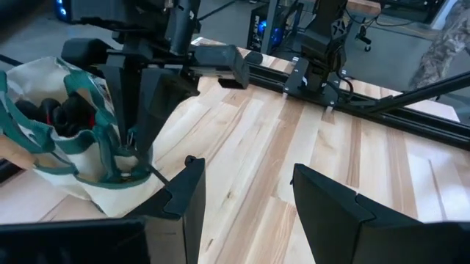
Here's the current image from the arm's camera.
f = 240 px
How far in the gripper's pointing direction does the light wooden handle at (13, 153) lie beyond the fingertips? 11.1 centimetres along the approach axis.
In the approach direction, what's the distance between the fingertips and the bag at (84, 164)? It's 11.9 centimetres.
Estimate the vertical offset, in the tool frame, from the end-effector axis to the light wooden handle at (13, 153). Move 4.0 centimetres down.
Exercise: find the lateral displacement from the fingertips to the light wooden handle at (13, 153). Close to 22.7 centimetres to the left.
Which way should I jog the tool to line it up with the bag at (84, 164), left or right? Left, no doubt.
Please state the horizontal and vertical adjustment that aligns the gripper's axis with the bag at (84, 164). The gripper should go 16.6 centimetres to the left and 5.6 centimetres down.
